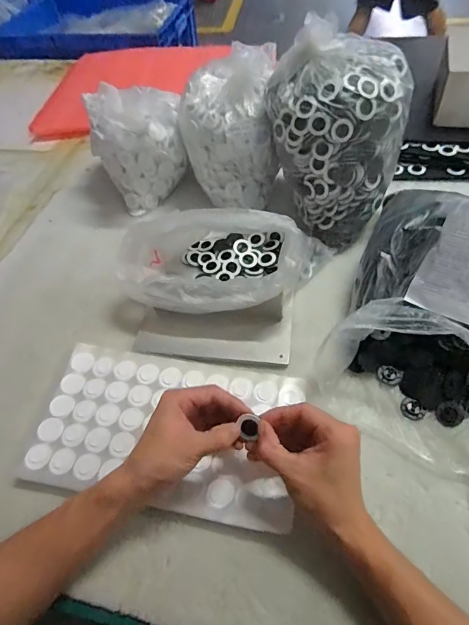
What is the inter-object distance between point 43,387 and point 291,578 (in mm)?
350

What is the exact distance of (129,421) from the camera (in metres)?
0.442

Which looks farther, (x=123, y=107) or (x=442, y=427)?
(x=123, y=107)

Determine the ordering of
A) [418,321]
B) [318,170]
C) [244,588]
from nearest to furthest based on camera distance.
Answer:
[244,588] < [418,321] < [318,170]

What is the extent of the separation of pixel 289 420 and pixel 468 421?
0.213m

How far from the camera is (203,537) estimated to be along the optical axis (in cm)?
37.6

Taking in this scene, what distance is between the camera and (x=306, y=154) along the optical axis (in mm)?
528

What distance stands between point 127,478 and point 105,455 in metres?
0.094

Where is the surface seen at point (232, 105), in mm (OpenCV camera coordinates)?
(-2, -299, 571)

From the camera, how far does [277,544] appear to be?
36.6 cm

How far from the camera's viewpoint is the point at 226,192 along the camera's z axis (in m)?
0.640

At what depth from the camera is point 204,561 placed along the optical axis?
36.7cm

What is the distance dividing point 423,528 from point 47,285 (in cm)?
57.0

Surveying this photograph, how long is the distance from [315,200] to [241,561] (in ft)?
1.474

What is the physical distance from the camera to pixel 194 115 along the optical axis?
0.574m

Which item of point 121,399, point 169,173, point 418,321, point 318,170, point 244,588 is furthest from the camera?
point 169,173

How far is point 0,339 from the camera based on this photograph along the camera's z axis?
53.8 centimetres

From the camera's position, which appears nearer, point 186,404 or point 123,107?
point 186,404

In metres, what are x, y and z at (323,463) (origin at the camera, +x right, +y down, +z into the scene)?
(0.074, 0.125, 0.329)

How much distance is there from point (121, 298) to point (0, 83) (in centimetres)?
87.8

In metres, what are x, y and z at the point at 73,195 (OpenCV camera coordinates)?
(-0.293, -0.213, 0.720)

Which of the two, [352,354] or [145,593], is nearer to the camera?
[145,593]

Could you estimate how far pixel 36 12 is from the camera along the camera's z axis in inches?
48.51
